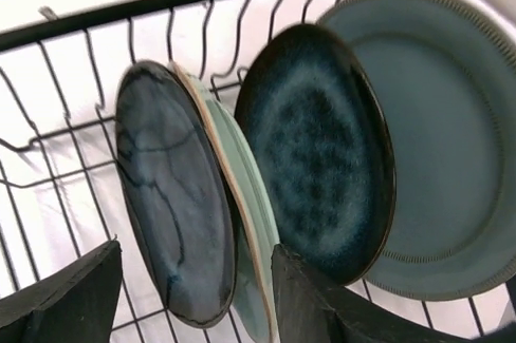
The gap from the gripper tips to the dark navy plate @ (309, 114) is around 8 in.
